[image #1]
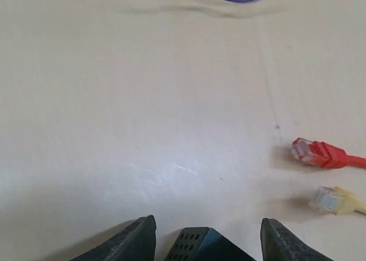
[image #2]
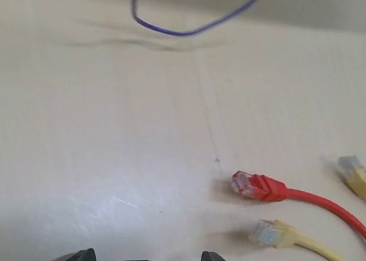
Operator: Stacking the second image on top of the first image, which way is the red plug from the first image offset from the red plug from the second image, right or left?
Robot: Right.
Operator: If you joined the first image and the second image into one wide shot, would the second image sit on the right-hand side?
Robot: Yes.
